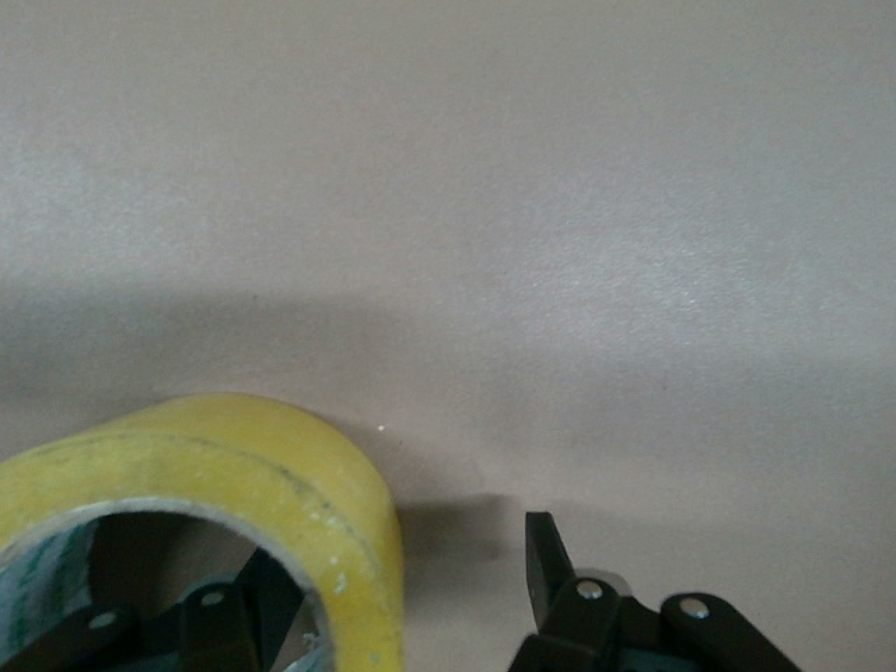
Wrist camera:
What lateral offset separates the tape at pixel (254, 465) from the gripper's fingertips in centimetres?
Answer:
Left by 3.1 cm
which way in the cam pic up or down so the jaws face the tape at pixel (254, 465)
Answer:
Up
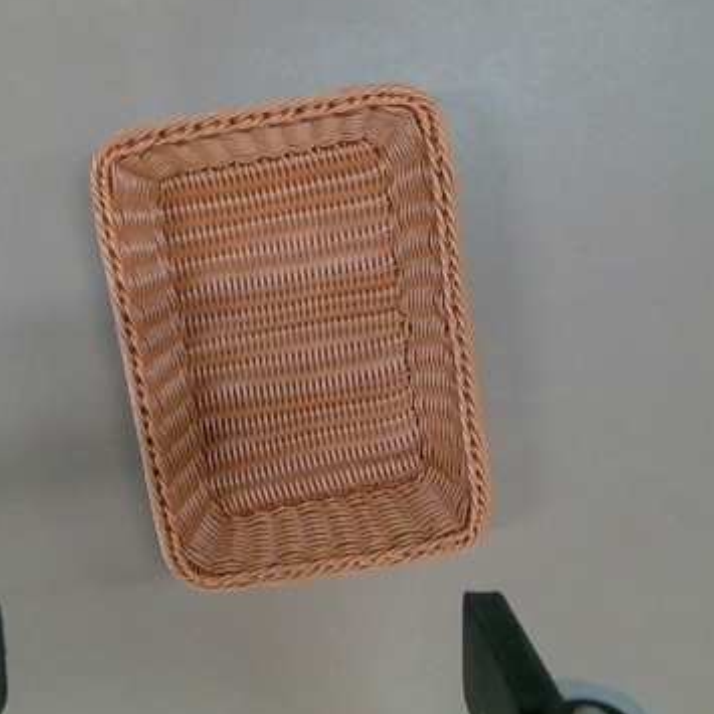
What lateral offset separates the basket at pixel (278, 242) from the gripper's fingertips in centimetres?
Answer:
Right by 0.9 cm
which way in the cam pic up or down so the jaws face the basket at pixel (278, 242)
Answer:
Up
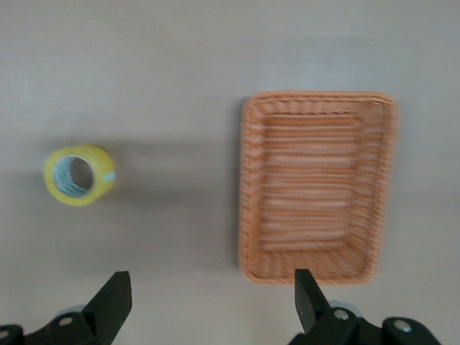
What lateral offset separates the basket at pixel (317, 149) from the gripper's fingertips in centimetres?
Answer:
Right by 17.1 cm
which way in the cam pic up or down so the jaws face the basket at pixel (317, 149)
Answer:
Up
